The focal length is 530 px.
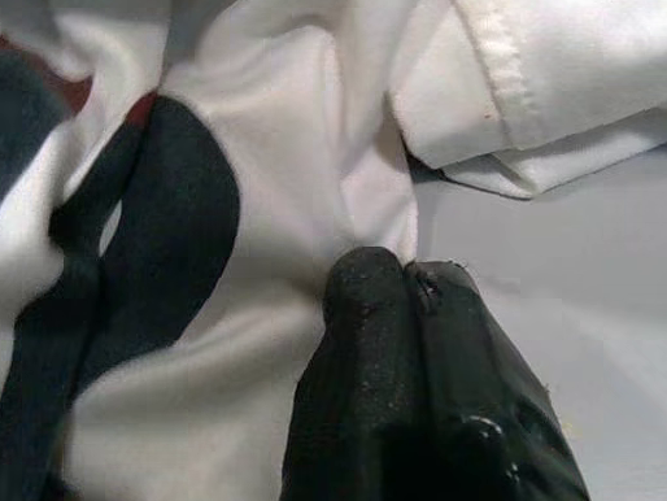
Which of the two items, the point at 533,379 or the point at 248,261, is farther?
the point at 248,261

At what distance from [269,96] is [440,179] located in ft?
0.16

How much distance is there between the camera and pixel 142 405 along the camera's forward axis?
0.294 ft

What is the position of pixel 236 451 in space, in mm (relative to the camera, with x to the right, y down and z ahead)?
(-16, 34, 92)

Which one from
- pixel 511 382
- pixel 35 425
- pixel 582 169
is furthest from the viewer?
pixel 582 169

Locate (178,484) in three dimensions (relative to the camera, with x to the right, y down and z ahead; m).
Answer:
(-0.025, 0.038, 0.088)

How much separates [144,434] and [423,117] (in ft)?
0.24

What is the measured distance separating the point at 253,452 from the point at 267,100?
6.1 cm

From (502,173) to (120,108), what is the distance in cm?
7.9

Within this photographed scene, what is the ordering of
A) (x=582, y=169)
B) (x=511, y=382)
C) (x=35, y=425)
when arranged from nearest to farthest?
1. (x=511, y=382)
2. (x=35, y=425)
3. (x=582, y=169)

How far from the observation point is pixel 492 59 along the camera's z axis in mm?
93

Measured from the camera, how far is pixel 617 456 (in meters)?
0.09

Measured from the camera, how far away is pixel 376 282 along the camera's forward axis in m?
0.08

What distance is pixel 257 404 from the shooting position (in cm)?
9.5

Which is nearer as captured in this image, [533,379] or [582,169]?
[533,379]

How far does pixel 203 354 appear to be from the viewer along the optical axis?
9.1 centimetres

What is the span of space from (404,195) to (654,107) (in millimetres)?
58

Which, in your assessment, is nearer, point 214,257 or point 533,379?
point 533,379

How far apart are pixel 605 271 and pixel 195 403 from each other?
8.6 centimetres

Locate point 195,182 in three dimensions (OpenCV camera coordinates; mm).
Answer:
(-24, -12, 92)

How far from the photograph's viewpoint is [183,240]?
9.1 cm

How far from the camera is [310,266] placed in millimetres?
94

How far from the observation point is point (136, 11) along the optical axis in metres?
0.10
